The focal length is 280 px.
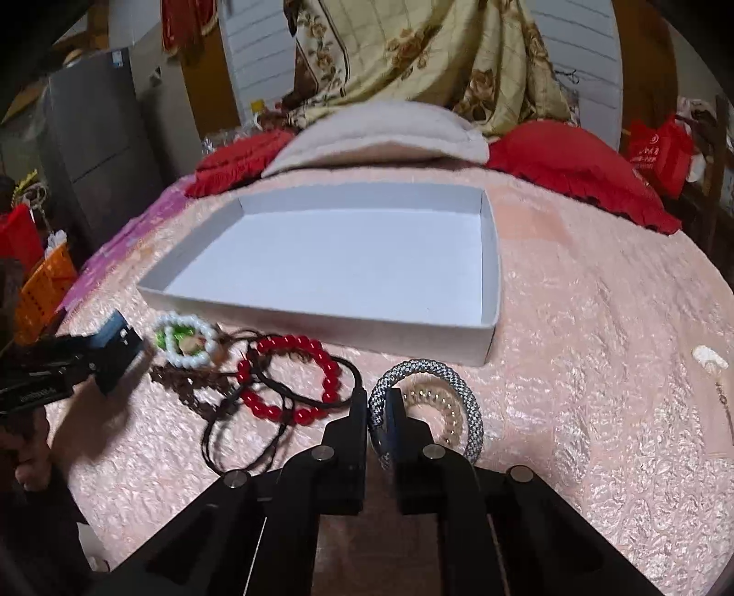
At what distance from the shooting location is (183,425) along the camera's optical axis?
14.9 centimetres

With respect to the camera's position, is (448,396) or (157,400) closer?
(448,396)

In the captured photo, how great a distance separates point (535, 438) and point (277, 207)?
387mm

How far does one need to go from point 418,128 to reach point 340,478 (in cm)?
48.8

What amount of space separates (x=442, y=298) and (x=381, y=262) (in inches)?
2.63

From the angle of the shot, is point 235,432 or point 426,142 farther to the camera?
point 426,142

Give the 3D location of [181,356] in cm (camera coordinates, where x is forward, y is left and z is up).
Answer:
(17.4, 13.8, -2.3)

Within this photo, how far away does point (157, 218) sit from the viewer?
21.95 inches

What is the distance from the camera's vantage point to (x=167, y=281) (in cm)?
27.1

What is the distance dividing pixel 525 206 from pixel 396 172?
0.225 m

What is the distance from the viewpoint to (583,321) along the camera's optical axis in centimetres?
16.2

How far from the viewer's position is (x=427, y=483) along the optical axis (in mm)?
65

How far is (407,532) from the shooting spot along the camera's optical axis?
99mm

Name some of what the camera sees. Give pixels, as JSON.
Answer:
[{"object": "bangle", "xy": [431, 404]}]

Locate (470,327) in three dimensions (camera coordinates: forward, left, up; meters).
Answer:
(0.134, -0.050, -0.001)

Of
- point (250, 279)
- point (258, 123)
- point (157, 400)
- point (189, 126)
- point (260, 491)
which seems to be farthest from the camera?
point (189, 126)

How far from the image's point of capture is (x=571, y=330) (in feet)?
0.521

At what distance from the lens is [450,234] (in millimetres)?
256
